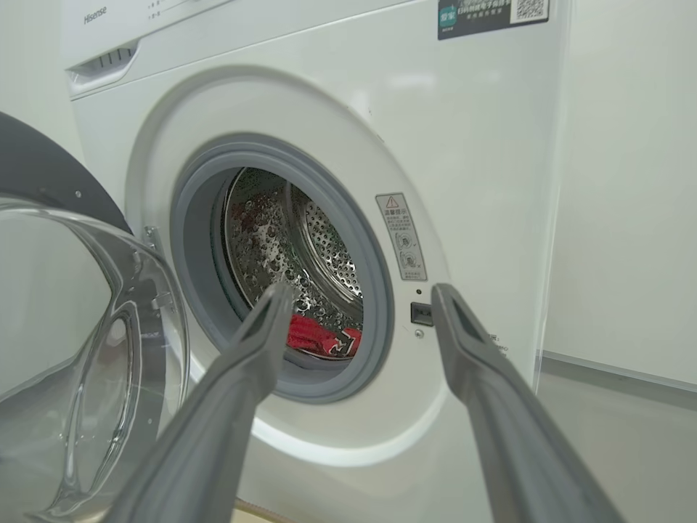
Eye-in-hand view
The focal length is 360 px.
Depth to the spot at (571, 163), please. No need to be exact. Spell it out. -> Six hundred seventy-six millimetres.
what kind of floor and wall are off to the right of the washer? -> there's a plain grey floor and a plain white wall there.
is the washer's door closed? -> no, the door is swung open.
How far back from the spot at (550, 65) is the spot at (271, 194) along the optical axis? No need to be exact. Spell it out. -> Four hundred fifty-five millimetres.
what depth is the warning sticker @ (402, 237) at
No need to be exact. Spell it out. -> Two hundred ninety-five millimetres.
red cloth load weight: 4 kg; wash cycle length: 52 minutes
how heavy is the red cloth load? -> it's 4 kg
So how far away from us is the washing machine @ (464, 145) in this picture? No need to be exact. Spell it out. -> Two hundred thirty-one millimetres.
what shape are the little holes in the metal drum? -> round
